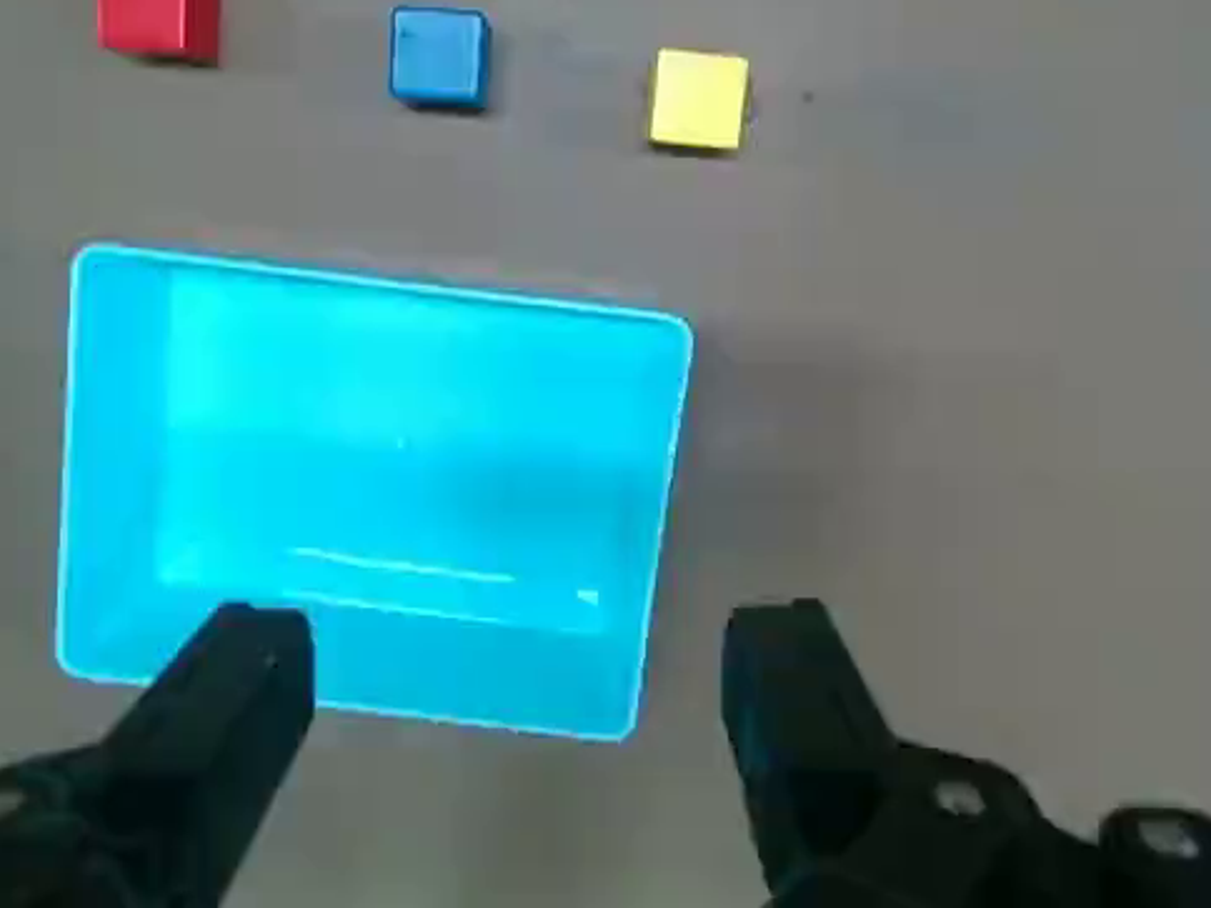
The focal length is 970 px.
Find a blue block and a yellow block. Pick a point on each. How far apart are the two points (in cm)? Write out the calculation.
Blue block: pixel (436, 43), depth ≈ 52.2 cm
Yellow block: pixel (696, 93), depth ≈ 52.7 cm
Difference in the image plane ≈ 14.3 cm
Depth difference = 52.7 − 52.2 = 0.5 cm
Straight-line distance = √(difference in the image plane² + depth difference²) = √(14.3² + 0.5²) = 14.3 cm
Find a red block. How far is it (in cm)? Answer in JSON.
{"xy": [158, 6], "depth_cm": 52.1}
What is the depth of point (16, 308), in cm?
59.4
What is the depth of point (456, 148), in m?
0.579
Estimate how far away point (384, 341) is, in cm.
59.7
